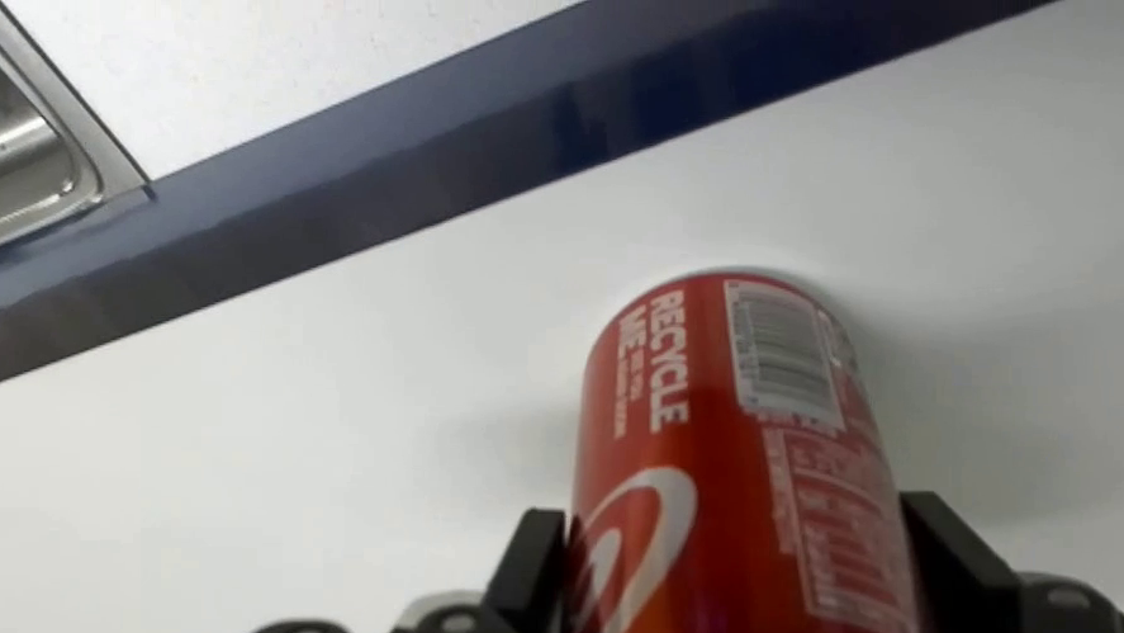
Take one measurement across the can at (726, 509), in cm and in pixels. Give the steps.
Physical size ≈ 5.2 cm
Endpoints: (571, 513), (900, 506)
Apparent size = √((900 − 571)² + (513 − 506)²) = 329 px
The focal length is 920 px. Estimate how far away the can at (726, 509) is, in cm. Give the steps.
Distance from the camera = focal length × physical size ÷ apparent size = 920 × 5.2 ÷ 329 = 14.5 cm
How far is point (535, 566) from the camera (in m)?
0.141
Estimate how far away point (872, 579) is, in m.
0.128
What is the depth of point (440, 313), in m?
0.185
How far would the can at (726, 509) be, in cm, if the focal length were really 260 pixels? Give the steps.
Distance from the camera = focal length × physical size ÷ apparent size = 260 × 5.2 ÷ 329 = 4.1 cm
